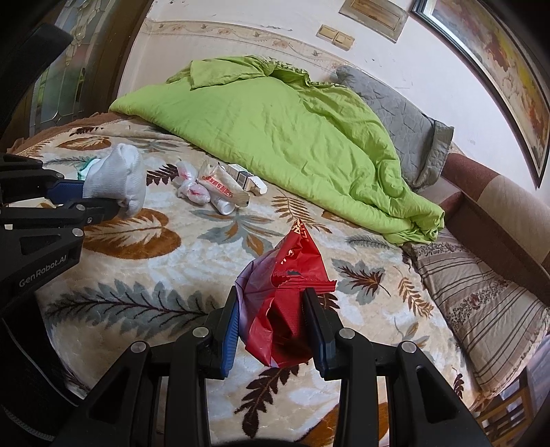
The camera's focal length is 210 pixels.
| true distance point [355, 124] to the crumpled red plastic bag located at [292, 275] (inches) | 30.7 |
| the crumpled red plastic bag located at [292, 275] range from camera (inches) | 4.0 |
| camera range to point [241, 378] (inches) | 6.5 |
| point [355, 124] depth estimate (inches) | 26.2 |
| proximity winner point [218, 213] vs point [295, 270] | point [295, 270] |
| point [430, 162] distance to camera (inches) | 27.8 |
